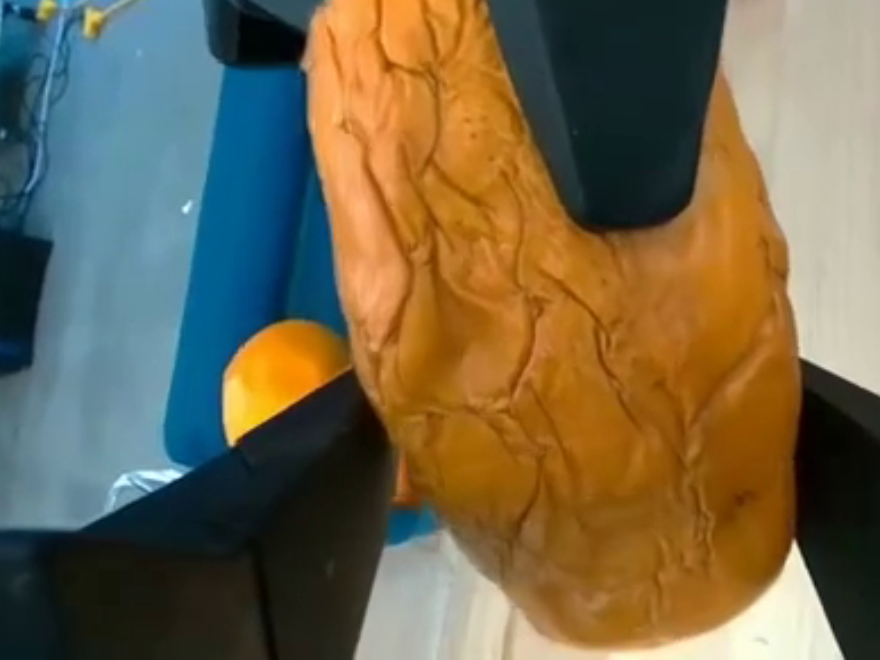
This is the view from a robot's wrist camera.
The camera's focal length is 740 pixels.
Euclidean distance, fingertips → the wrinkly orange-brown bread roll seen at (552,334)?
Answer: 4.0 cm
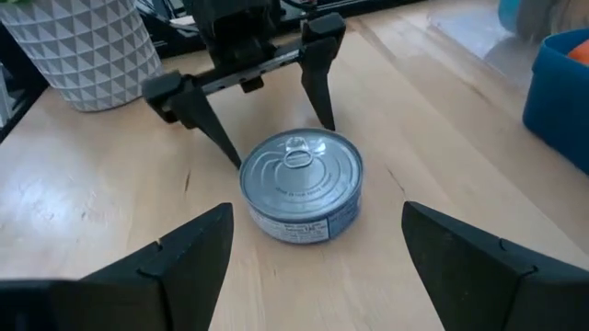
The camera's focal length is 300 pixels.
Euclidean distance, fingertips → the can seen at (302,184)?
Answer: 7.9 cm
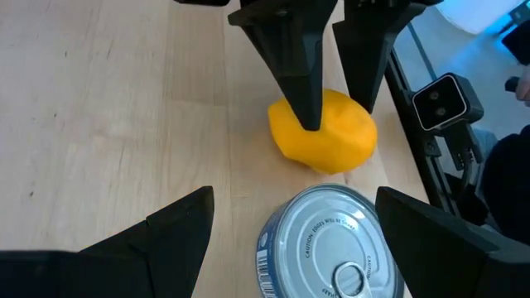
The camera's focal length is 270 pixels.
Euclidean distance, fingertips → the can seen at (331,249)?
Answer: 6.9 cm
